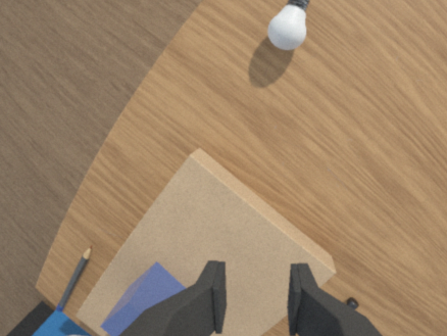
How much more forward travel do the fingers need to be level with the box at 202,233?
8.3 centimetres
From where this photo was taken, how far away is the bulb at 291,22?
17.2 centimetres
how far left-right is the box at 202,233 relative to the hand
3.9 centimetres left
Gripper needs to go left or right to reach the pencil at 73,279?
left
teleop check: sideways distance from claw to the bulb at 291,22?
1.8 centimetres right
